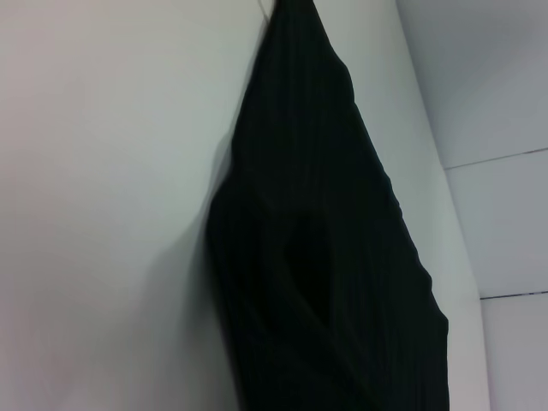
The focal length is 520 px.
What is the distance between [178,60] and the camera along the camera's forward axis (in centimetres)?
23.3

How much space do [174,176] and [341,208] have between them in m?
0.206

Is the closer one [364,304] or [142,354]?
[142,354]

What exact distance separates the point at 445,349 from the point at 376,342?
28.9 centimetres

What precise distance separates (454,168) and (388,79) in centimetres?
40.0

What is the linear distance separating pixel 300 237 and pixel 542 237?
0.905 metres

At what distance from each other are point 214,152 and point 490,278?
1.046 m

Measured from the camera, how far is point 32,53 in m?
0.159

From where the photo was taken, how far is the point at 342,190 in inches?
16.12

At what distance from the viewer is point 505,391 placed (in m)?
1.009

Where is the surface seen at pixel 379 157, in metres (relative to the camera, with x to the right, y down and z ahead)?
(0.119, -0.054, 0.558)

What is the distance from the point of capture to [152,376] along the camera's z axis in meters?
0.181

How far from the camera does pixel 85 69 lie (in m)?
0.178

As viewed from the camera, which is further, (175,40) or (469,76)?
(469,76)

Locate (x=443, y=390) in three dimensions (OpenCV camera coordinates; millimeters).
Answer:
(198, 206, 597)

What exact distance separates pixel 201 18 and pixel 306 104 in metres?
0.129

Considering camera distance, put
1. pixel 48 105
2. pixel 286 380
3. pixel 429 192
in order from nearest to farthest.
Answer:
pixel 48 105 < pixel 286 380 < pixel 429 192

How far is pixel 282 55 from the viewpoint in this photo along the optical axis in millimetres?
345

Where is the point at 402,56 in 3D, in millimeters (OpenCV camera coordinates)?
(211, -242, 832)

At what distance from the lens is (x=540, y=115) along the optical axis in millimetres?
905

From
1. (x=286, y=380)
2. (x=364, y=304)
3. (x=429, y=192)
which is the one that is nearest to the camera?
(x=286, y=380)

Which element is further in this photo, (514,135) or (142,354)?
(514,135)

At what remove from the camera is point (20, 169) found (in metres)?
0.148
